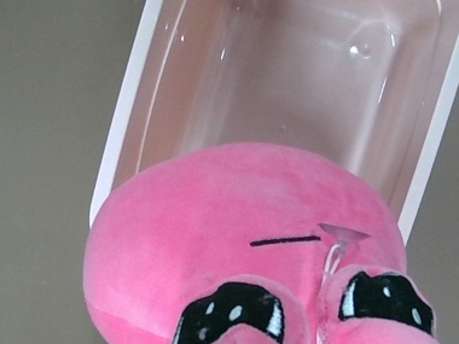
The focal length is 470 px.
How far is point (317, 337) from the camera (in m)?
0.17
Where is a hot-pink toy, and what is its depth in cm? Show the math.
Location: (254, 254)
Opposite edges: (83, 276), (405, 276)
Apparent size = 405 - 83 = 322 px
Actual size ~ 14.2 cm
Depth = focal length * actual size / apparent size = 470 * 14.2 / 322 = 20.7 cm
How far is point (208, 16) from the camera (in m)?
0.45
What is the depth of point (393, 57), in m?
0.47
